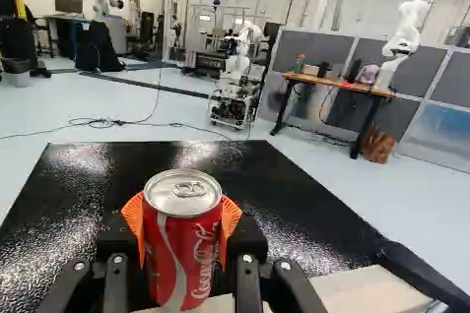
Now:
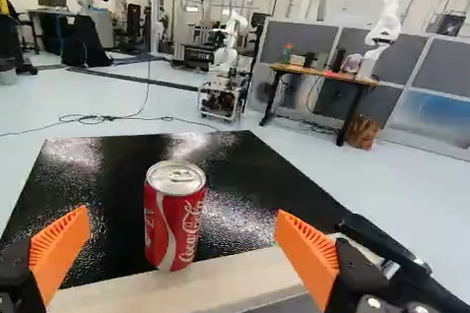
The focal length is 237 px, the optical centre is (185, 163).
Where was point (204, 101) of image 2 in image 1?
[214, 109]
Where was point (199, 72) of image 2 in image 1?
[210, 79]
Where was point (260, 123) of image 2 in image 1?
[271, 132]
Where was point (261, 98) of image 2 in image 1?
[273, 107]
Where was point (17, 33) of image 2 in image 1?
[33, 38]
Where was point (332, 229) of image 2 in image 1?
[369, 260]
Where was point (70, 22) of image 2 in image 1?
[85, 28]
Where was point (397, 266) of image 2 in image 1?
[445, 306]
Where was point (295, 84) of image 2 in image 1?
[308, 93]
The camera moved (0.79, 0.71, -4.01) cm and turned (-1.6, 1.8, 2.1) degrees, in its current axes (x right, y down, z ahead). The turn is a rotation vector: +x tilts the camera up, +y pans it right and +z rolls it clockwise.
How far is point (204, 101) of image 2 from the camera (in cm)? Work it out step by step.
Match in image 1: (214, 109)
Lens distortion: small
With the camera's turn undone = (214, 109) rotated by (1.6, -1.8, -2.1) degrees = (205, 101)
Disparity in x = 205 - 204 = 1 px, too small to triangulate
Depth ≈ 312.5 cm
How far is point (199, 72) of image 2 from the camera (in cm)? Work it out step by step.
Match in image 1: (210, 79)
Lens distortion: small
With the camera's turn undone = (210, 79) rotated by (1.6, -1.8, -2.1) degrees = (199, 71)
Disparity in y = 71 - 72 = -1 px, too small to triangulate
Depth ≈ 576.4 cm
